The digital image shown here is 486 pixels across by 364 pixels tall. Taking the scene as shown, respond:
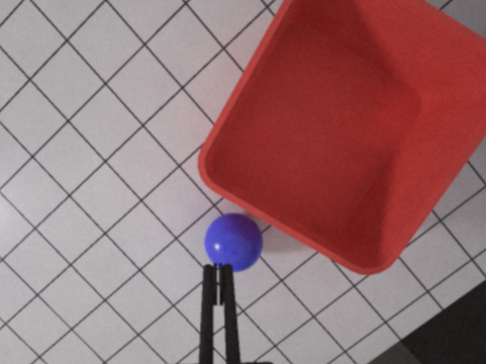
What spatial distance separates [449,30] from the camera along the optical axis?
14.0 cm

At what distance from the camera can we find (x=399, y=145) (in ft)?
0.658

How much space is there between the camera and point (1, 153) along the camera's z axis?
0.186 metres

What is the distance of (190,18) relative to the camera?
0.186 meters

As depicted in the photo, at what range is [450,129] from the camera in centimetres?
16.3

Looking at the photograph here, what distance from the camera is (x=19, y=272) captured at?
0.640ft

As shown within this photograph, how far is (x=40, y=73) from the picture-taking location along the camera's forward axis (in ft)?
0.598

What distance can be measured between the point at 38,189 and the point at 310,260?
9.06 inches

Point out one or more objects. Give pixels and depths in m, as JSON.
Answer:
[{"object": "bin", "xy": [354, 114], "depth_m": 0.197}, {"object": "ball", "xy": [234, 241], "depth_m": 0.161}]

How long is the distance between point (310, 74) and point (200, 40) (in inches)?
3.36

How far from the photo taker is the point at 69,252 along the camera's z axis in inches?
7.72

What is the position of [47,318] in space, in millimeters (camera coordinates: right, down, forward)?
(-172, 121, 200)

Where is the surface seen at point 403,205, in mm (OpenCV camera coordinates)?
(95, 15, 161)
